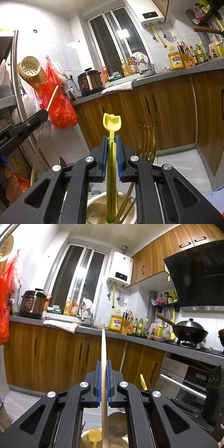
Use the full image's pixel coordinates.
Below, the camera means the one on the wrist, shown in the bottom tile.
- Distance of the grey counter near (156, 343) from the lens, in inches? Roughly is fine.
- 26 in
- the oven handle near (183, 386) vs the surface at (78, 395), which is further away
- The oven handle near (183, 386)
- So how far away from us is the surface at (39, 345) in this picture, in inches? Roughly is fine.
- 29 in
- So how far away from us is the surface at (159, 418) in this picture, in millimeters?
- 42 mm
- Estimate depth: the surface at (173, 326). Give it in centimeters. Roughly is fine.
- 71 cm
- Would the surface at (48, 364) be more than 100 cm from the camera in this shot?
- No
